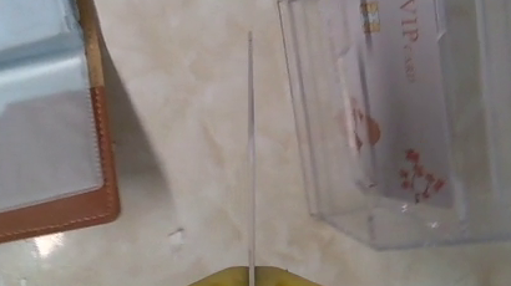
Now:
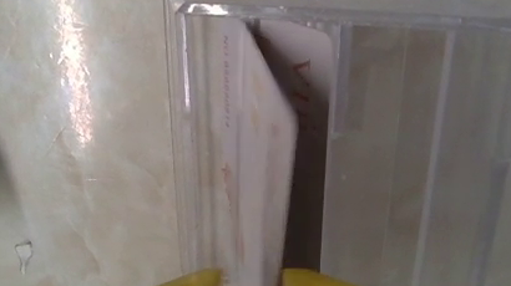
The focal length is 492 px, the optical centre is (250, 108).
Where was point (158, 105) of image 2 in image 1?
[279, 87]
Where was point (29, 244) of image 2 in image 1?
[180, 230]
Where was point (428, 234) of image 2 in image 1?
[476, 139]
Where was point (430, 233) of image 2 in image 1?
[477, 138]
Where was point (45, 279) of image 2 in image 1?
[195, 260]
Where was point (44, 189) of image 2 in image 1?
[193, 177]
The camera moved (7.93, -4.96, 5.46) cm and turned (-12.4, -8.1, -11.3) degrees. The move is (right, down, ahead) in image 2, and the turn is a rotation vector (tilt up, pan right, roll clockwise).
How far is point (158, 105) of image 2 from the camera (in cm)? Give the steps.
In image 1: (279, 87)
Lens distortion: small
With the camera's turn undone = (279, 87) rotated by (12.4, 8.1, 11.3) degrees = (366, -10)
Parallax in x = 366 − 158 = 208 px
Pixels from centre = 366 − 250 = 116 px
Depth = (focal length × move right − pixels from centre × move ahead) ÷ parallax = (492 × 7.93 − 116 × 5.46) ÷ 208 = (3901.56 − 633.36) ÷ 208 = 3268.2 ÷ 208 = 15.7 cm
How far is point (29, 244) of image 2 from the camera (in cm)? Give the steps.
In image 1: (180, 230)
Lens distortion: small
With the camera's turn undone = (180, 230) rotated by (12.4, 8.1, 11.3) degrees = (239, 112)
Parallax in x = 239 − 29 = 210 px
Pixels from centre = 239 − 250 = -11 px
Depth = (focal length × move right − pixels from centre × move ahead) ÷ parallax = (492 × 7.93 − (-11) × 5.46) ÷ 210 = (3901.56 − (-60.06)) ÷ 210 = 3961.62 ÷ 210 = 18.9 cm
